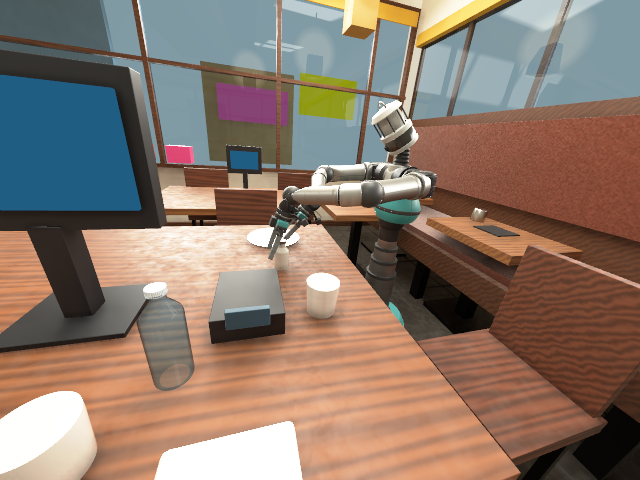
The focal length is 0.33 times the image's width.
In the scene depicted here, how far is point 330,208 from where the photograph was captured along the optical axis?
1.969 meters

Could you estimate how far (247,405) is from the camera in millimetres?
448

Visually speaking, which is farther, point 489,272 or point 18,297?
point 489,272

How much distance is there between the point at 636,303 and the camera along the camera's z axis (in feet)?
2.285

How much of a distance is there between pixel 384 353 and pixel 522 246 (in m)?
1.402

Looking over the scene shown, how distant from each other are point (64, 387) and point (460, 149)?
117.96 inches

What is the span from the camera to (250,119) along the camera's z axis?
3.868 meters

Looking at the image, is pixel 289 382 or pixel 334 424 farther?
pixel 289 382

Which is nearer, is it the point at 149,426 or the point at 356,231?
the point at 149,426

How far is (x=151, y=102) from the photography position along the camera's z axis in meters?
2.702

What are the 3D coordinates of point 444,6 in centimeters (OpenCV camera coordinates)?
(143.2, -268.6, 268.7)

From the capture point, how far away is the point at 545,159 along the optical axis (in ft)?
5.586

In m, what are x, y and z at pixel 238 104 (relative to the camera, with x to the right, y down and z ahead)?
(-1.306, -2.172, 3.744)

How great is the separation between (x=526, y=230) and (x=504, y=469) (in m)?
2.071

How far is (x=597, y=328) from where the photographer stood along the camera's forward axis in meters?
0.778

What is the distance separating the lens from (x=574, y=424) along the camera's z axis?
2.535 ft

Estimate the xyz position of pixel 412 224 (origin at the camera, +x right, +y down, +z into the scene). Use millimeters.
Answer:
(872, -146, 2203)

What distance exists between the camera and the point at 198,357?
535mm

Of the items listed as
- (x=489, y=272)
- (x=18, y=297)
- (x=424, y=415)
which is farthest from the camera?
(x=489, y=272)

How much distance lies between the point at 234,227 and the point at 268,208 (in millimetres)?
377

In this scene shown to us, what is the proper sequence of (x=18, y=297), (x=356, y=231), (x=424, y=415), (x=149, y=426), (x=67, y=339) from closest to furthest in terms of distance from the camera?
(x=149, y=426) → (x=424, y=415) → (x=67, y=339) → (x=18, y=297) → (x=356, y=231)

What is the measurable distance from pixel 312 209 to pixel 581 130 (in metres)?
1.907

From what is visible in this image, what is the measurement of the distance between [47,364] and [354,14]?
286.7 centimetres
